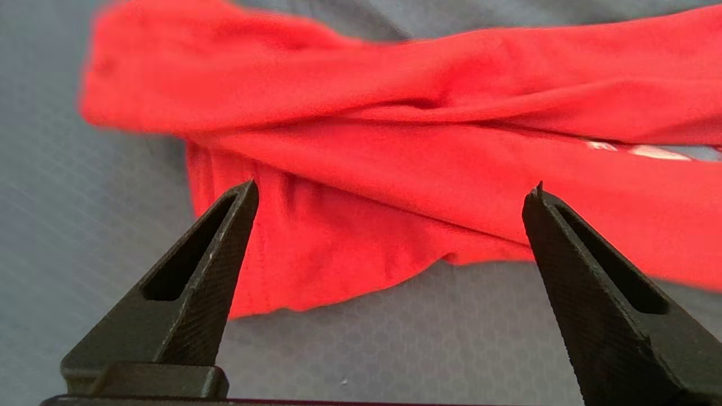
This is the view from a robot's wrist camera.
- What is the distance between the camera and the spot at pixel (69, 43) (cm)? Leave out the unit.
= 20.7
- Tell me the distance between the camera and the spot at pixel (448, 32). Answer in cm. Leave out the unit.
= 21.7
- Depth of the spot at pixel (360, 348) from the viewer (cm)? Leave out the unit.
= 17.7
